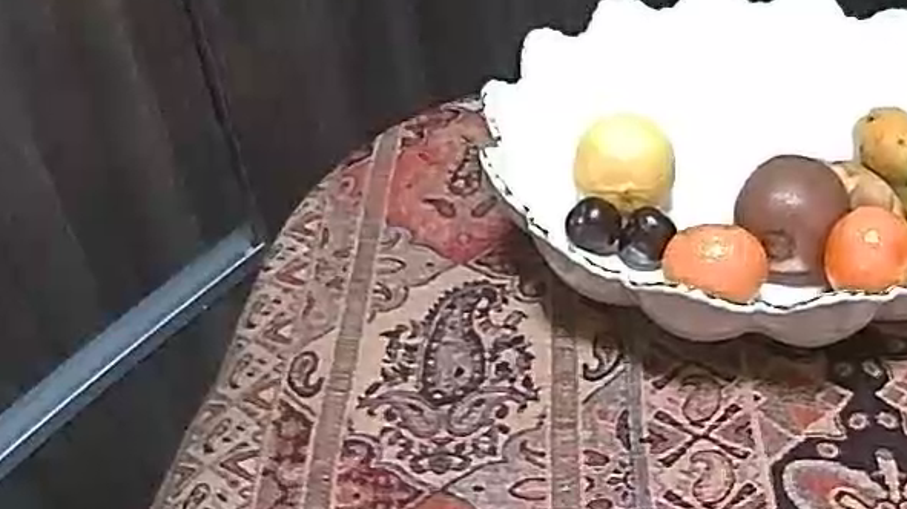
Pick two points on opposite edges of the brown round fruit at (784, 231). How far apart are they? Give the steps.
Physical size: about 5.9 cm
Edges: (772, 272), (807, 156)
Apparent size = sqrt((807 - 772)^2 + (272 - 156)^2) = 121 px
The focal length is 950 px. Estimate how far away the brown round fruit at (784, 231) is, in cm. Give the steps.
Depth = focal length * physical size / apparent size = 950 * 5.9 / 121 = 46.3 cm
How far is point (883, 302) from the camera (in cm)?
36.6
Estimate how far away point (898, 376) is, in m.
0.413
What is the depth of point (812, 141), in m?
0.530
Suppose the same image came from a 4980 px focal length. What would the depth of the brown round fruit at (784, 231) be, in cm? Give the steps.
Depth = focal length * physical size / apparent size = 4980 * 5.9 / 121 = 242.8 cm
